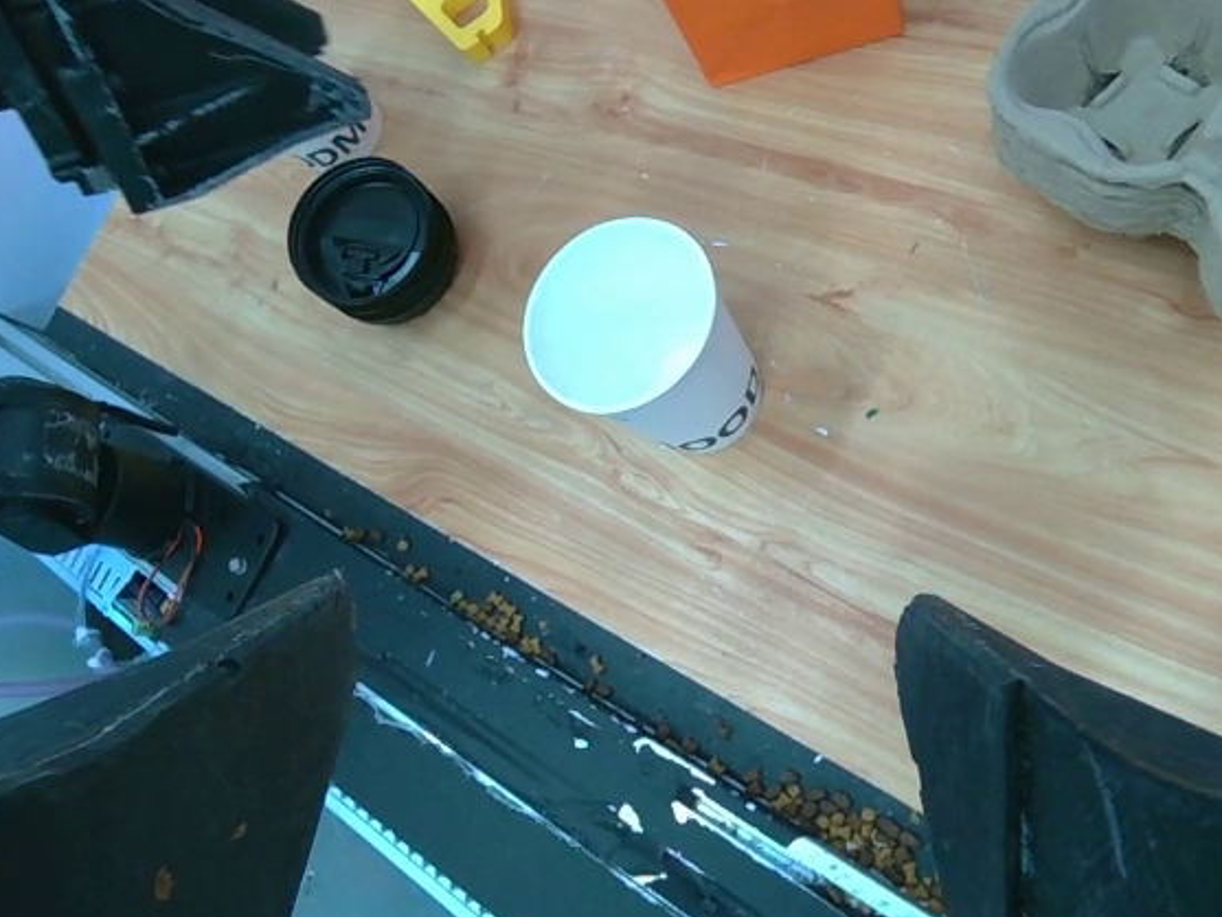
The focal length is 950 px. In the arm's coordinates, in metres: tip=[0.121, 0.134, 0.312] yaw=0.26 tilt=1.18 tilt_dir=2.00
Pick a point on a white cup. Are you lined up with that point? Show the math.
White cup: at (639, 358)
Spot straight below the gripper: (908, 696)
Offset right in the image ~ -0.084 m
Offset up in the image ~ 0.133 m
Image right, in the arm's axes = (cos(yaw), sin(yaw)) = (cos(0.26), sin(0.26)) = (0.966, 0.257)
Image up, in the arm's axes = (-sin(yaw), cos(yaw)) = (-0.257, 0.966)
Move = offset right * image right + offset up * image up = -0.084 * (0.966, 0.257) + 0.133 * (-0.257, 0.966) = (-0.115, 0.107) m
Goal = tip + move = (0.121, 0.134) + (-0.115, 0.107) = (0.006, 0.241) m
Length of the move = sqrt((-0.115)**2 + 0.107**2) = 0.157 m
Lined up (within 0.02 m)? 0.157 >= 0.02, so no
